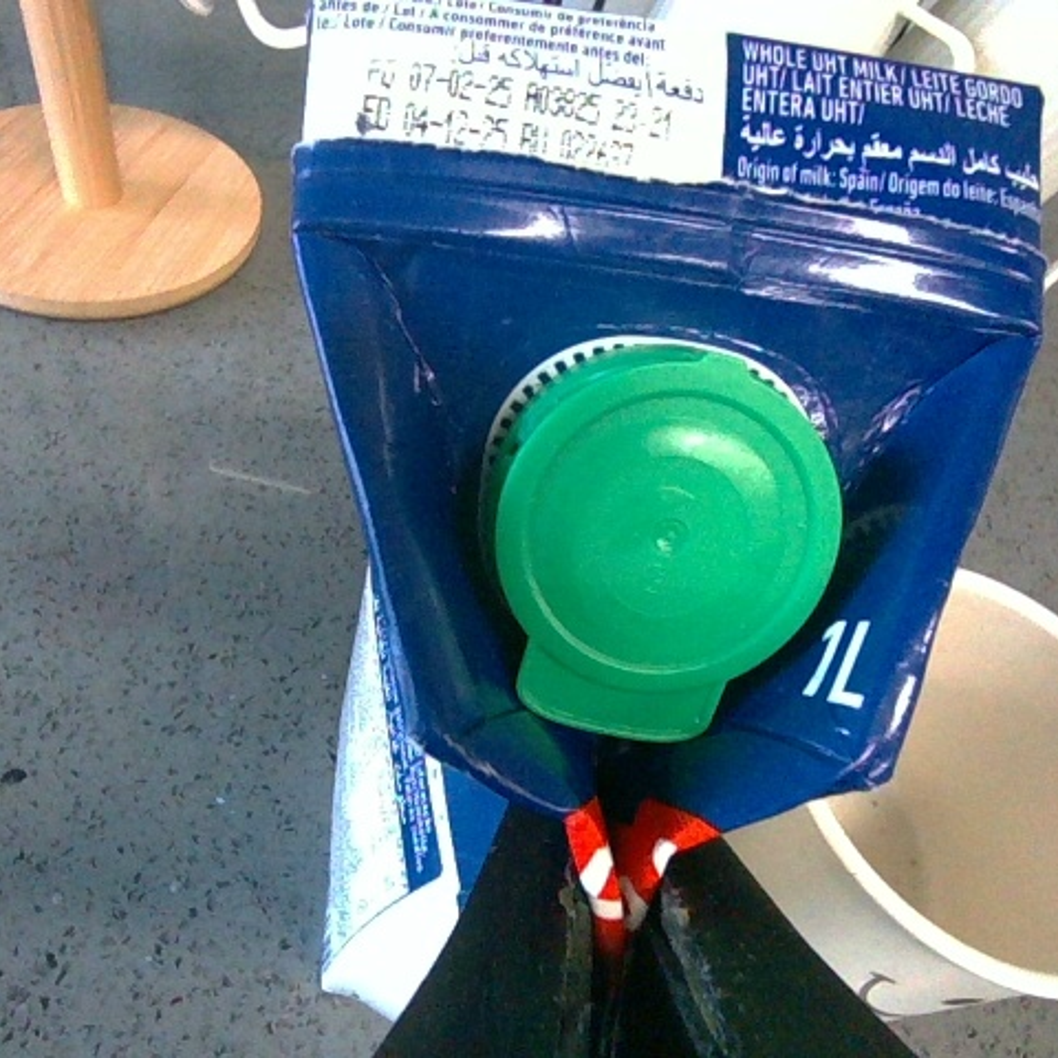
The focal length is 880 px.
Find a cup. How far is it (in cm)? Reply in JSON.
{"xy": [1023, 818], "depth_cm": 22.0}
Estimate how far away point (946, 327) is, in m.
0.082
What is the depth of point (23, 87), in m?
0.400
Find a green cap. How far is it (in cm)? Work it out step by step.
Pixel: (666, 541)
Endpoints: (662, 349), (662, 741)
Apparent size = 741 - 349 = 392 px
Real size ≈ 3.6 cm
Depth = focal length × real size / apparent size = 880 × 3.6 / 392 = 8.1 cm
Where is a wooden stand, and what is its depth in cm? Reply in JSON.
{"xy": [82, 199], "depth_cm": 33.5}
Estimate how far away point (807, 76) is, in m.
0.082
